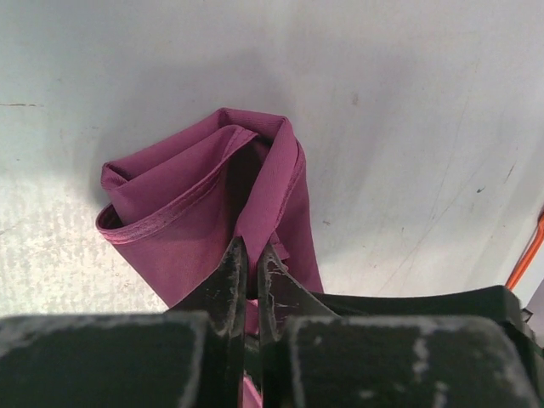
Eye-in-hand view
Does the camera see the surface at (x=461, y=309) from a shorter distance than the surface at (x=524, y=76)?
yes
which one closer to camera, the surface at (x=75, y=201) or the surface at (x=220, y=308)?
surface at (x=220, y=308)
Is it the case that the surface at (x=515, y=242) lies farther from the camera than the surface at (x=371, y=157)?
yes
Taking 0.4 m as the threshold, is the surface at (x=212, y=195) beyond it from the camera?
no
